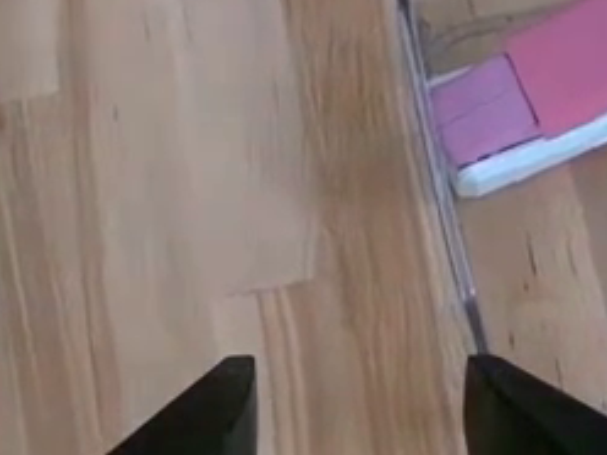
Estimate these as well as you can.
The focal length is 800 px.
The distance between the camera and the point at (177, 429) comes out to 8.2cm.
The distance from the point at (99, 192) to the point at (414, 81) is 12.2cm.
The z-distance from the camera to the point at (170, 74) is 30.0cm.
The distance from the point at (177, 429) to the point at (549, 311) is 21.2cm.
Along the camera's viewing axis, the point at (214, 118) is 29.6cm out.
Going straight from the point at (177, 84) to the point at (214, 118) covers 2.0cm.
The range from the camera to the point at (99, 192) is 29.3cm.
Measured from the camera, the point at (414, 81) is 29.3cm away.
